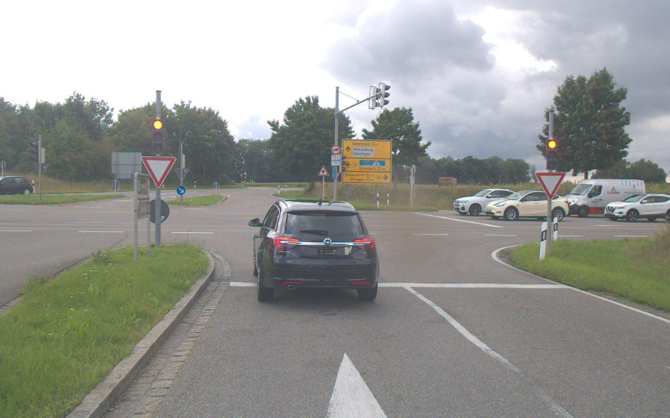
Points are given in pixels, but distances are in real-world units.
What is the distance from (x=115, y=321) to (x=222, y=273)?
539 centimetres

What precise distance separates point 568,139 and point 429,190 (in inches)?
511

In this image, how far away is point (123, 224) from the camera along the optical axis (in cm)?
2407

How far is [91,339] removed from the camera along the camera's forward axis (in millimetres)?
5810

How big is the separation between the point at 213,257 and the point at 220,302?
5.17 m

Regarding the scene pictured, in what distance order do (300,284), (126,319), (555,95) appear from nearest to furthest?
(126,319), (300,284), (555,95)

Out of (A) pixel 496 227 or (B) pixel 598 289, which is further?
(A) pixel 496 227

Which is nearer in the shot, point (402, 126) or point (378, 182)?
point (378, 182)

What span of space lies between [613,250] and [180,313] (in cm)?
1464

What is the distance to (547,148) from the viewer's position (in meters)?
51.8

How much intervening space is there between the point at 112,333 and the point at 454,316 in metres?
4.28

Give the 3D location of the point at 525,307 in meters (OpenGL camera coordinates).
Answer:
(2.80, -1.38, -8.94)

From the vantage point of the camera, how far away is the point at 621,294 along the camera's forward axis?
1031 centimetres

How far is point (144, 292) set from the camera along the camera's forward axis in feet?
26.5

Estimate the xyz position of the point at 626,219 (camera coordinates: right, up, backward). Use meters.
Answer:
(17.50, -0.59, -36.45)

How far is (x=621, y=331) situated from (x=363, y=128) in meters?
51.1

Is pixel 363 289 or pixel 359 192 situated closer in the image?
pixel 363 289

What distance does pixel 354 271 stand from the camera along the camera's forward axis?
844 centimetres

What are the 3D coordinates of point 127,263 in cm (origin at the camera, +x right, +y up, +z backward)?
(-395, -99, -1161)

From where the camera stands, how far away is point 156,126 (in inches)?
3115

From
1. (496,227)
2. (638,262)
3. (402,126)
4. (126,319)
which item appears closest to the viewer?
(126,319)

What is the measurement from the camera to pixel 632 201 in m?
35.5

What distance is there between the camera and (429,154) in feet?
195
